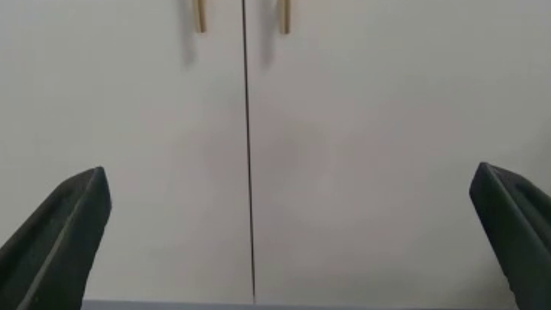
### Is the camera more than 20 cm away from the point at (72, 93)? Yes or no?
Yes.

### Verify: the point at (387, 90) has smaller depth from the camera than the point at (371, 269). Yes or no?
Yes.

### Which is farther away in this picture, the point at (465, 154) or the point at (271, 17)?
The point at (465, 154) is deeper.

